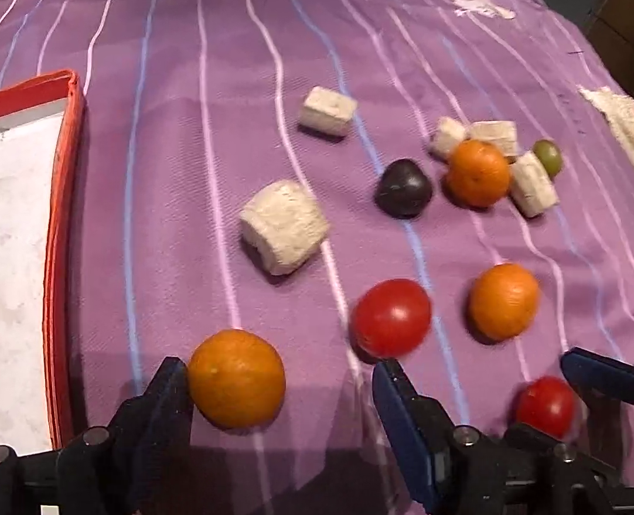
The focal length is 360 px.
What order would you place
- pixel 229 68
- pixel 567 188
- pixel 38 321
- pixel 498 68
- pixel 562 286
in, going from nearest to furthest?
pixel 38 321, pixel 562 286, pixel 229 68, pixel 567 188, pixel 498 68

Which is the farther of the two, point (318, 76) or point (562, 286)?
point (318, 76)

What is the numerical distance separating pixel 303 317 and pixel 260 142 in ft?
0.31

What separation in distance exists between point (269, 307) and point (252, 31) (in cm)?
20.9

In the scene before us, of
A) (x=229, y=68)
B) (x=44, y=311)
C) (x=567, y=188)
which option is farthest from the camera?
(x=567, y=188)

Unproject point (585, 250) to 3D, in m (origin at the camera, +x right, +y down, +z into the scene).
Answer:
(0.186, -0.007, 0.197)

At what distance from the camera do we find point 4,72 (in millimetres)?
171

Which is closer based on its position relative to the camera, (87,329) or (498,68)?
(87,329)

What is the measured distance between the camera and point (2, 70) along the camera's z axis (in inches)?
6.71

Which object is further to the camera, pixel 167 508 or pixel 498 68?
pixel 498 68

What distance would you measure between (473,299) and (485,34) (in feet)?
1.05

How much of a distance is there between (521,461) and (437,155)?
0.571ft

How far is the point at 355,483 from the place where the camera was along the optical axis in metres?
0.12

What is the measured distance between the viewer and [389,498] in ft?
0.39

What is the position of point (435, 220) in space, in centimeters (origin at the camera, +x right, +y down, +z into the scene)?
(6.1, -1.9, 17.7)

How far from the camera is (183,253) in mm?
147

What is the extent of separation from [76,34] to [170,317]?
247 mm

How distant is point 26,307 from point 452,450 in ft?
0.56

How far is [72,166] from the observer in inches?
5.52

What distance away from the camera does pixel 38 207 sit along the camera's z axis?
142 millimetres

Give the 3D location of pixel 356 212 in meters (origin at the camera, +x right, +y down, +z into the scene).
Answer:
(0.019, -0.022, 0.172)

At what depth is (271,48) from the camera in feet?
0.70

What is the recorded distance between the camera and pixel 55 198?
0.380 ft
